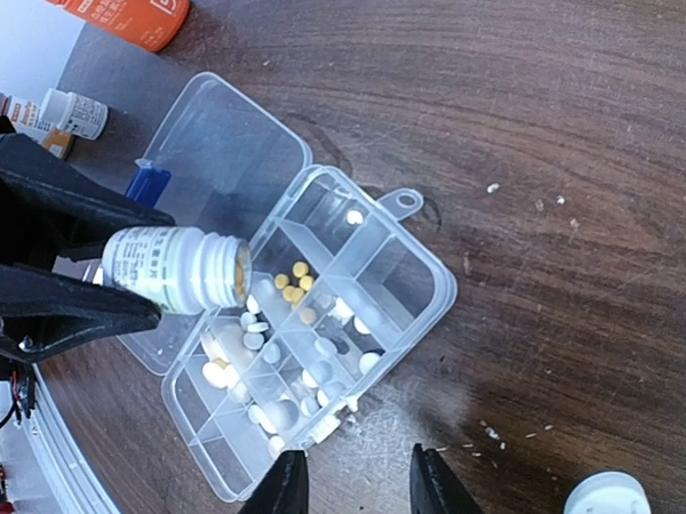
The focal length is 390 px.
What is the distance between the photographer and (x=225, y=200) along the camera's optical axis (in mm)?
176

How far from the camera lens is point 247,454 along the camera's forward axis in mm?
133

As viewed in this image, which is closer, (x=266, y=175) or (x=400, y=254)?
(x=400, y=254)

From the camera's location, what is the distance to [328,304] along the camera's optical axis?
13.0 cm

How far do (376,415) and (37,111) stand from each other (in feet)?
1.370

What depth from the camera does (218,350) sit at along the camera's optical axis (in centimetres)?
14.8

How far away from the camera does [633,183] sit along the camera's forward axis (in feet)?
0.292

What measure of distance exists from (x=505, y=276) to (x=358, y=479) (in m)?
0.086

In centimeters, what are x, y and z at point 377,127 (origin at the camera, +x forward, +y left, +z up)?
(13.7, -1.3, 4.8)

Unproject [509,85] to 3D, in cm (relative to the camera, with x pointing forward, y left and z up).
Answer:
(11.2, -5.5, 5.7)

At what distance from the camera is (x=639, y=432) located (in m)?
0.079

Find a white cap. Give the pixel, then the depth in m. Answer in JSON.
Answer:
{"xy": [604, 505], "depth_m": 0.072}

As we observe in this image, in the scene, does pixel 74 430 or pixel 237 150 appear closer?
pixel 237 150

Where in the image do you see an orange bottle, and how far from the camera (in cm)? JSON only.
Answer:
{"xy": [118, 9], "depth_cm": 19.6}

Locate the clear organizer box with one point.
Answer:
[369, 274]

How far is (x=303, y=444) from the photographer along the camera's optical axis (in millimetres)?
125

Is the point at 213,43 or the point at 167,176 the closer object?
the point at 167,176

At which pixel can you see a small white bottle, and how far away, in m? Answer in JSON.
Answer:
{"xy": [72, 112], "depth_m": 0.254}

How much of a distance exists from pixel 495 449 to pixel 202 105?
8.46 inches

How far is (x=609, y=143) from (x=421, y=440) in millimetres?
110

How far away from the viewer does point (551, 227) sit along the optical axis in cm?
10.2
